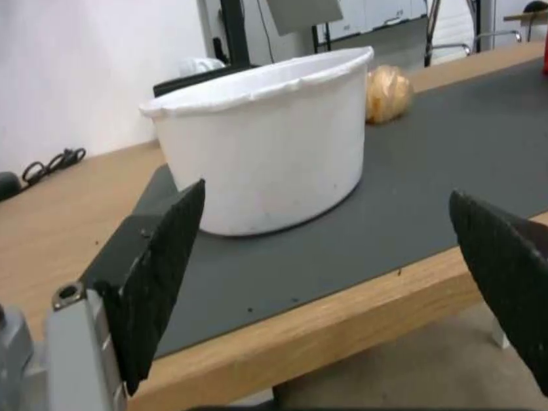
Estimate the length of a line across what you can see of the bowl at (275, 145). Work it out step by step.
Physical span ≈ 17.2 cm
Endpoints: (172, 174), (363, 122)
Span in pixels = √((363 - 172)² + (174 - 122)²) = 198 px
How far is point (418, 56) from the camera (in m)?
3.25
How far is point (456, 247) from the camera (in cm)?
21.9
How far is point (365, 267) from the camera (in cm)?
22.0
